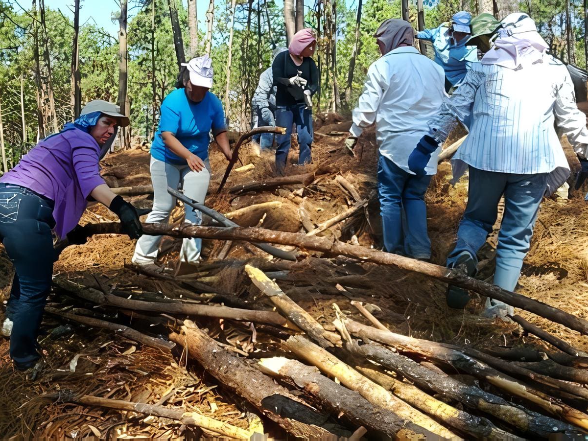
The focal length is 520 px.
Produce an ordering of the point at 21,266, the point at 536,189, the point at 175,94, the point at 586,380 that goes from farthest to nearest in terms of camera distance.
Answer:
the point at 175,94 → the point at 536,189 → the point at 21,266 → the point at 586,380

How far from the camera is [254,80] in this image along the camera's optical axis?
13861mm

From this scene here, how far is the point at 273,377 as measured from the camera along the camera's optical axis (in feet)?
9.25

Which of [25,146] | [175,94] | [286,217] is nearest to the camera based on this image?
[175,94]

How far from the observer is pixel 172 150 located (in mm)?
4578

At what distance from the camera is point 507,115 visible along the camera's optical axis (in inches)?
142

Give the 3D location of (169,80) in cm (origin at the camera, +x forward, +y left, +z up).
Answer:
(1713, 414, 465)

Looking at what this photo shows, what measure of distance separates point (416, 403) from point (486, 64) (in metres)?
2.41

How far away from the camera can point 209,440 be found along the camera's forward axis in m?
2.61

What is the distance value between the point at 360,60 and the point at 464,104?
18.5 m

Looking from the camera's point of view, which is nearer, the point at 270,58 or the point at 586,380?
the point at 586,380

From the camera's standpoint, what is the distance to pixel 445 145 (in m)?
6.76

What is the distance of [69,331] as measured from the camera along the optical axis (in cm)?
359

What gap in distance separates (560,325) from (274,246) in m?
2.33

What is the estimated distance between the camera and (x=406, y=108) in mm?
4386

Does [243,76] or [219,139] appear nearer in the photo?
[219,139]

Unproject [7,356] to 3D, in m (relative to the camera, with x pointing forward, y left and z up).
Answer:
(3.39, 1.90, -0.90)

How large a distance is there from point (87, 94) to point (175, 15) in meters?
3.65

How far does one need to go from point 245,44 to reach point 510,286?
1436 cm

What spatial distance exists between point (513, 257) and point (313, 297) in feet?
4.76

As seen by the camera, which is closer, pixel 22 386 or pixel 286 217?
pixel 22 386

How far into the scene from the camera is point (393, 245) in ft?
14.8

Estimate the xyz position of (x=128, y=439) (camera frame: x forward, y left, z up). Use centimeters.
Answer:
(271, 87, -115)
